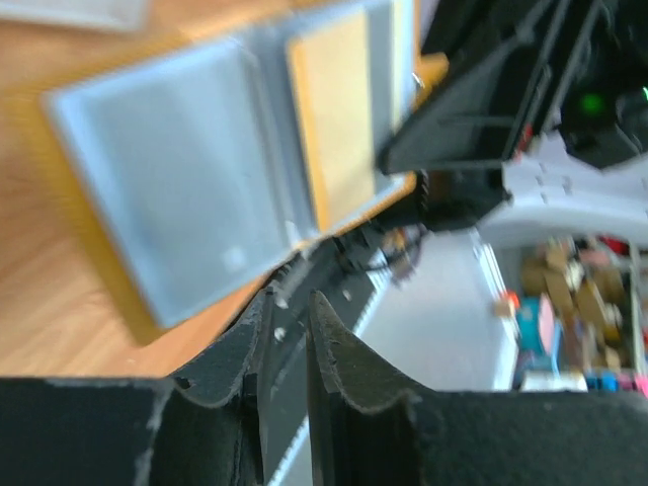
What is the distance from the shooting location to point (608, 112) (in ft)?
0.97

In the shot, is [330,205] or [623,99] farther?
[623,99]

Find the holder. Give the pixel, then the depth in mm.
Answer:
[173, 192], 147 mm

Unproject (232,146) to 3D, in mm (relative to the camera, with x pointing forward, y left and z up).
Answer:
(155, 33, 34)

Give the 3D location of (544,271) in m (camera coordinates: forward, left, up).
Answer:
(4.042, -1.968, -0.260)

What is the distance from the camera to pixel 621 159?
0.32m

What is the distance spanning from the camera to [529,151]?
0.24 meters

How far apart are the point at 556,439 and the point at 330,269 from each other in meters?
0.43

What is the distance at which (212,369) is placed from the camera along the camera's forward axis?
8.0 centimetres

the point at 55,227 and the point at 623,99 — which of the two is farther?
the point at 623,99

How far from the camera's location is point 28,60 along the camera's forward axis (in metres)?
0.25

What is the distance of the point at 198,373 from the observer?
0.08 meters

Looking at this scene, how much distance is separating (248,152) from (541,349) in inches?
156.84

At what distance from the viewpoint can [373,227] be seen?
51.6cm

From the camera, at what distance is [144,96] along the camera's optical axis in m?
0.13

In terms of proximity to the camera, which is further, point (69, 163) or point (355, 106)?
point (355, 106)

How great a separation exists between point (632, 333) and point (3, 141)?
15.712ft

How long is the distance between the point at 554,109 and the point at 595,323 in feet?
14.17
